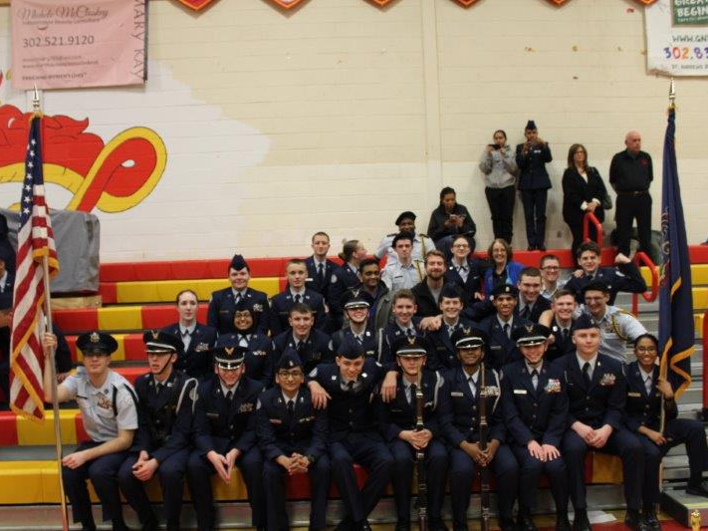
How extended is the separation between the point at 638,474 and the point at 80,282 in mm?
6002

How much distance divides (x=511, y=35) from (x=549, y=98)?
3.48 feet

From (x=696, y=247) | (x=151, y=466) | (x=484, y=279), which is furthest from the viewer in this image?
(x=696, y=247)

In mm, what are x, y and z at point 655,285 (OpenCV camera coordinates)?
(3232, 213, 7732)

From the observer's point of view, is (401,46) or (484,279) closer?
(484,279)

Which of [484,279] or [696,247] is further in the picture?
[696,247]

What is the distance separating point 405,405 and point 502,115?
241 inches

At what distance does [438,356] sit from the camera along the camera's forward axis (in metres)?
6.06

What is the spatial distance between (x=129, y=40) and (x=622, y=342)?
7.83 m

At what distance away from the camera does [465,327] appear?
19.8 ft

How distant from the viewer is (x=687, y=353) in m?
5.59

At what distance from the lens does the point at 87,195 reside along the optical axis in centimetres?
1031

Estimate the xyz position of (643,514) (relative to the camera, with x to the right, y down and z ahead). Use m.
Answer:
(2.12, 1.82, 5.27)

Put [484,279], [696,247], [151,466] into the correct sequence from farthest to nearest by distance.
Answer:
1. [696,247]
2. [484,279]
3. [151,466]

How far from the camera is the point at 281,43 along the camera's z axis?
10.3m

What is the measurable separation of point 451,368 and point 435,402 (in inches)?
19.2

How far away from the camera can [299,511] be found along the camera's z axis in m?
5.53

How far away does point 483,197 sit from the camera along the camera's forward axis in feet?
34.5

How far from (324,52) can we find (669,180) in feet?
19.4

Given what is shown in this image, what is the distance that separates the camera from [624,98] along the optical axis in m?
10.5

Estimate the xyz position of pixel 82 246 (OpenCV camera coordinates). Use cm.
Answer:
(-306, -21, 808)

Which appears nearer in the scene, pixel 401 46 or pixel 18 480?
pixel 18 480

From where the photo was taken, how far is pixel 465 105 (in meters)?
10.4
